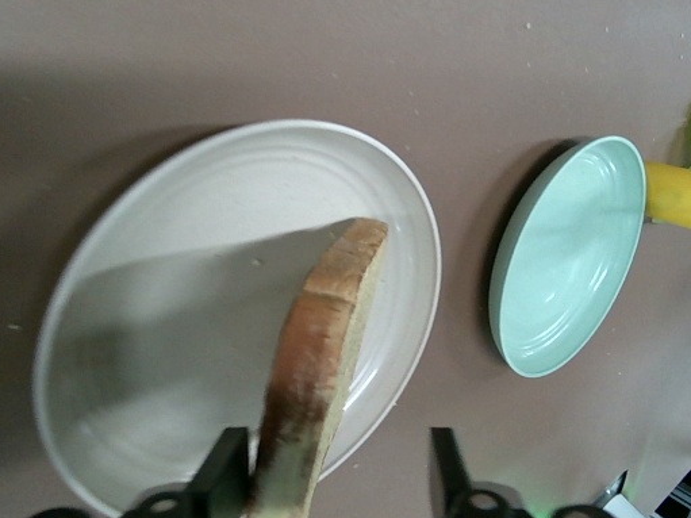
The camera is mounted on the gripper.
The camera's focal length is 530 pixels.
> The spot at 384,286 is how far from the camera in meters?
0.299 meters.
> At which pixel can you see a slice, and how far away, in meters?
327,345, 0.148 meters
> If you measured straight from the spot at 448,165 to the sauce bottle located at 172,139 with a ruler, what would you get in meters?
Can't see any sauce bottle.
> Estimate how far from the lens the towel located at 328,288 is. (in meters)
Not found.
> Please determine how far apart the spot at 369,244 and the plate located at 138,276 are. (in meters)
0.093 meters.
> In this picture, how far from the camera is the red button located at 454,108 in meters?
No red button visible.
